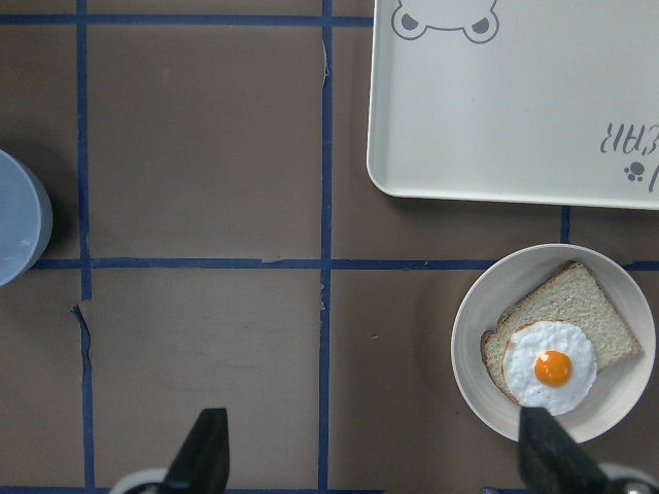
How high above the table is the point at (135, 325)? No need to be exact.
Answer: approx. 0.00 m
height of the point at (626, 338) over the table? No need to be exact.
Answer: approx. 0.02 m
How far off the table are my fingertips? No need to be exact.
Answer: approx. 0.32 m
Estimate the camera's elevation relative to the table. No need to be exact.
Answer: approx. 0.48 m
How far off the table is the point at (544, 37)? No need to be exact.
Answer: approx. 0.00 m
